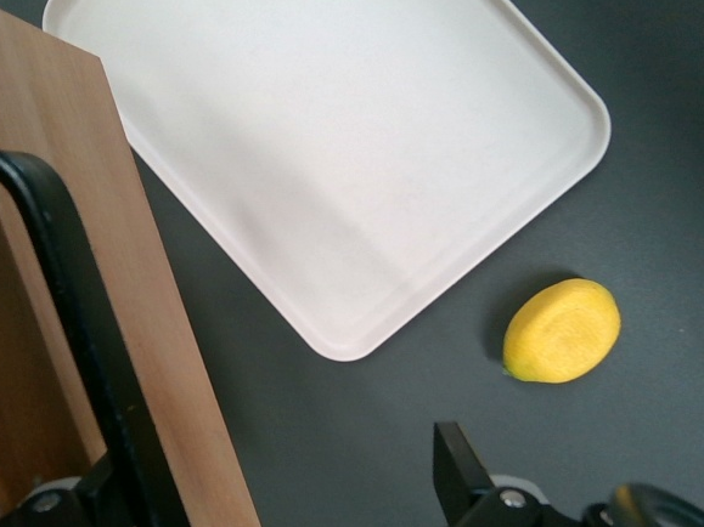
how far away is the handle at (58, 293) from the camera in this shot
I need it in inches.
4.2
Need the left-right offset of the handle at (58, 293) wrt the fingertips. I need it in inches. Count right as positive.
-2.0
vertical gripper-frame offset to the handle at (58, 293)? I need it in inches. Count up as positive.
2.1
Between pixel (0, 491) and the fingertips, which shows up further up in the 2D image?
the fingertips
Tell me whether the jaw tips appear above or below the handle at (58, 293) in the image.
below
